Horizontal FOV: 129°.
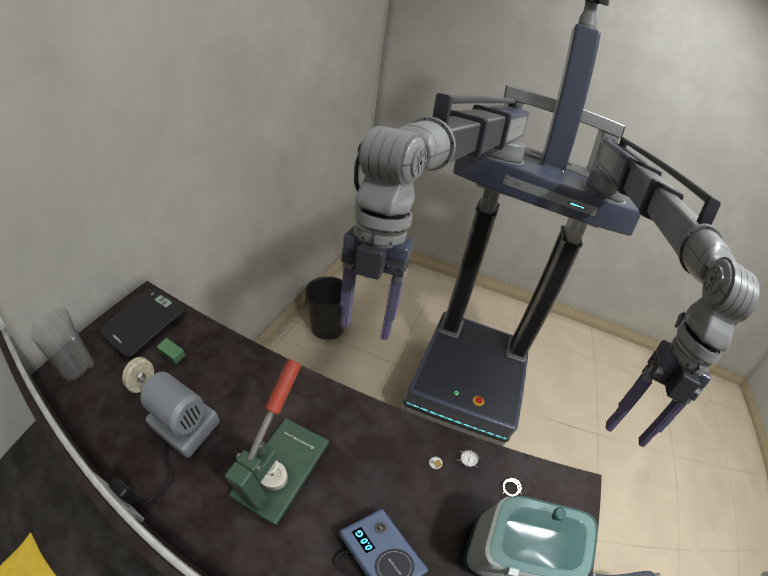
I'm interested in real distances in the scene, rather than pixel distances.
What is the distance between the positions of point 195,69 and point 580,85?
1.137 metres

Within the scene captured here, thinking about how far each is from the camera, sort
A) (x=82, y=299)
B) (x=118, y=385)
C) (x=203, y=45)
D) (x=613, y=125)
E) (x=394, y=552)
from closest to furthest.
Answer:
(x=394, y=552), (x=118, y=385), (x=82, y=299), (x=203, y=45), (x=613, y=125)

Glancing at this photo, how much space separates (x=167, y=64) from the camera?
0.669 metres

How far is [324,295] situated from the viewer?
1893mm

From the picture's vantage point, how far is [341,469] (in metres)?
0.560

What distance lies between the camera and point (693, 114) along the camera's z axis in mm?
1183

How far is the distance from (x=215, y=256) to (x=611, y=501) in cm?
207.0

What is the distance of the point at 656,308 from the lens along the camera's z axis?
6.168 ft

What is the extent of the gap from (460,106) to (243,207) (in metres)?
1.376

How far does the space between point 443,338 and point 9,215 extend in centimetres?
165.8

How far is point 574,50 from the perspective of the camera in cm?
70.3

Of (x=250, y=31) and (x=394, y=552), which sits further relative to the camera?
(x=250, y=31)

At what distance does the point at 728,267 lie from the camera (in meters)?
0.229

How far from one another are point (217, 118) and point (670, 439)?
9.059 ft

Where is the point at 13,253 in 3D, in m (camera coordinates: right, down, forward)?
(-0.854, -0.080, 0.447)

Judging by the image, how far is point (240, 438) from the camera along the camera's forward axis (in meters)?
0.575

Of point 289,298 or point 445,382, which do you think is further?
point 289,298

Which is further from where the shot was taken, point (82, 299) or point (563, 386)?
point (563, 386)

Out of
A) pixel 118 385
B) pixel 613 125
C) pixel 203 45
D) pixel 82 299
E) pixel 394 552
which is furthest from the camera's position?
pixel 613 125

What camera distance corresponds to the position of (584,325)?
7.162 feet

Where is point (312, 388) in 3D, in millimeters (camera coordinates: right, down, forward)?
(-153, 215, 697)

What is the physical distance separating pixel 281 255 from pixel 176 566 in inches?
58.43

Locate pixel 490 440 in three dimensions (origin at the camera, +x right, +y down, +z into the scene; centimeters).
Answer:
(45.1, 64.5, 129.7)
